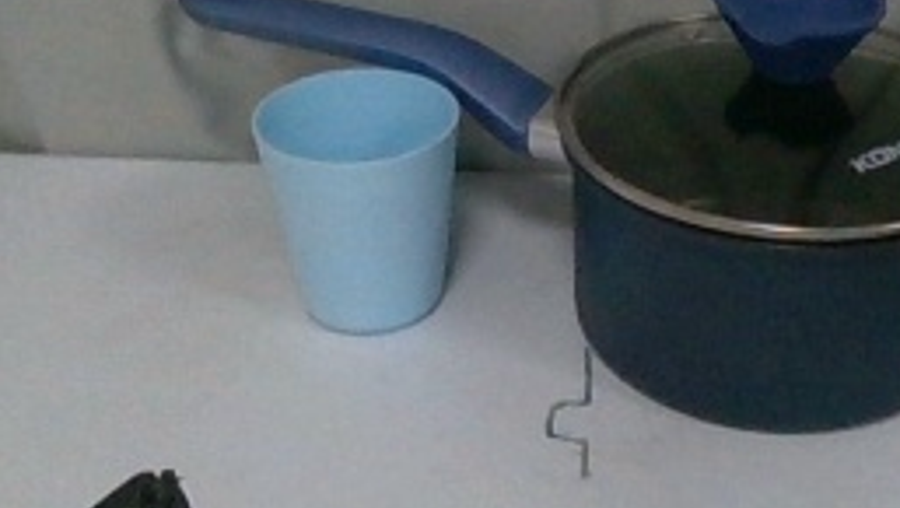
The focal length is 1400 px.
Width across the light blue cup at (372, 232), please. Round it. Use a full sentence.

Measured across, the light blue cup at (372, 232) comes to 6 centimeters.

Tell me how long the light blue cup at (372, 232) is, end to end. Round it. Use a full sentence.

The estimated length of the light blue cup at (372, 232) is 10 centimeters.

Work out how far the light blue cup at (372, 232) is from the camera's viewpoint. Round it. Use a full sentence.

The light blue cup at (372, 232) lies at roughly 52 centimeters from the camera.

